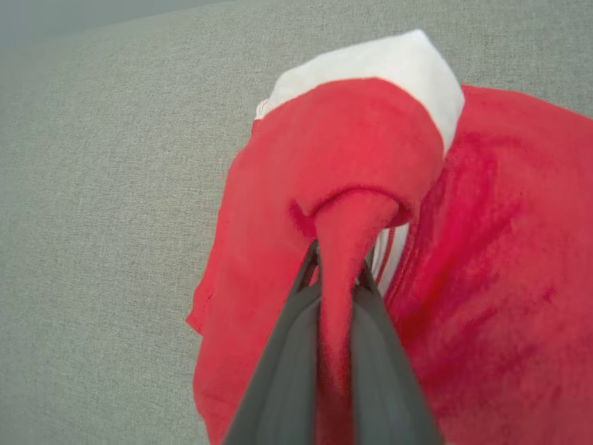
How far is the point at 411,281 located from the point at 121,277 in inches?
8.56

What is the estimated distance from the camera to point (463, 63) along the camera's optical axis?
0.626 ft

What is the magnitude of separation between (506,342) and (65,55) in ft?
1.58

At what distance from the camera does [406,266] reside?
167 mm

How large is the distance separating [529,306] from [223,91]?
10.04 inches

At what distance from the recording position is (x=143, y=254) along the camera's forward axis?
24.4cm

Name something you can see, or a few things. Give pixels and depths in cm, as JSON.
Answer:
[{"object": "garment", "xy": [514, 260], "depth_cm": 15.0}]

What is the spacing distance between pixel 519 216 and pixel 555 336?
0.06m

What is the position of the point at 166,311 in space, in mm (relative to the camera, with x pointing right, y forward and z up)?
(-94, 229, -65)

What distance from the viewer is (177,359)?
221 mm

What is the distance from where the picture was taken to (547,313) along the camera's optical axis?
0.459 feet

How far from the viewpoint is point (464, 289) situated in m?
0.16

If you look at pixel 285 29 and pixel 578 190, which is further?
pixel 285 29

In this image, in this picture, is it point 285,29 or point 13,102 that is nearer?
point 285,29

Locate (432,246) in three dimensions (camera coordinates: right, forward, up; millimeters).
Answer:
(77, 166, -14)

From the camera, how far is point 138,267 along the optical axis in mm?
244

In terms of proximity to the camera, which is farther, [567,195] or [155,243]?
[155,243]

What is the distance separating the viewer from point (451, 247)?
16.4cm
